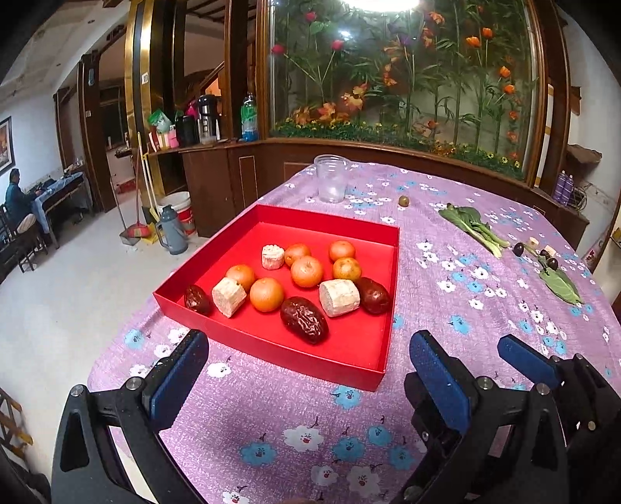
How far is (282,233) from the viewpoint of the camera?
374 millimetres

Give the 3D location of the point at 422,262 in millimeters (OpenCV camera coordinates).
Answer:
(163, 2, 320)

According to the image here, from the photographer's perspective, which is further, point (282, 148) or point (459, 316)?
point (282, 148)

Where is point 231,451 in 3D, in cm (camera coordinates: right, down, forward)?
(-5.6, 13.8, 12.5)

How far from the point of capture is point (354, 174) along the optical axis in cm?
63.7

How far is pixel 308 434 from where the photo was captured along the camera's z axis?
0.142 meters

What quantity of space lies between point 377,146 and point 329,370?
4.444ft

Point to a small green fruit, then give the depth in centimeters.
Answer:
[404,201], 47.1 centimeters

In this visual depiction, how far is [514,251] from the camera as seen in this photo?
0.342 meters

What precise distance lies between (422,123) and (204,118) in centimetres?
152.9

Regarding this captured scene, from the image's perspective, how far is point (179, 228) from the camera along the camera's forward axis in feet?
5.199

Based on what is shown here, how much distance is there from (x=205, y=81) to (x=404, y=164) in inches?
66.30

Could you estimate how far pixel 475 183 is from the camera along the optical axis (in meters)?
1.143

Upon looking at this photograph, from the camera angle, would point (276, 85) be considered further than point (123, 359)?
Yes

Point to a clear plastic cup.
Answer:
(331, 178)

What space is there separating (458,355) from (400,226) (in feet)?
0.866

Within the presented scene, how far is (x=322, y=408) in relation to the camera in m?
0.162

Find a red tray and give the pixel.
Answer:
(392, 271)

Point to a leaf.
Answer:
(559, 283)

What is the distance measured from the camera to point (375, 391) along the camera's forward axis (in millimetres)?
172

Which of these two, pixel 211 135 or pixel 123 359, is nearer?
pixel 123 359

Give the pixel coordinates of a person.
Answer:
[16, 194]
